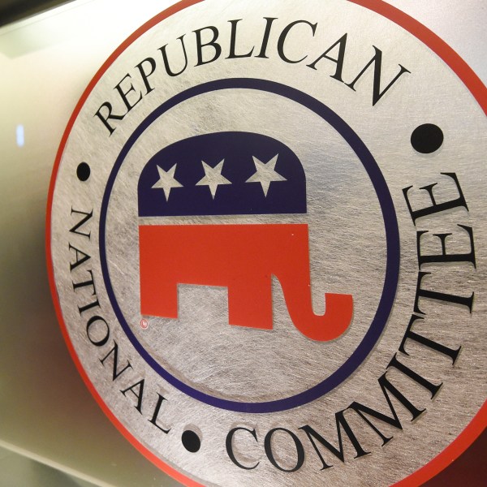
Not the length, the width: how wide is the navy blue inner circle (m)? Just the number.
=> 0.370
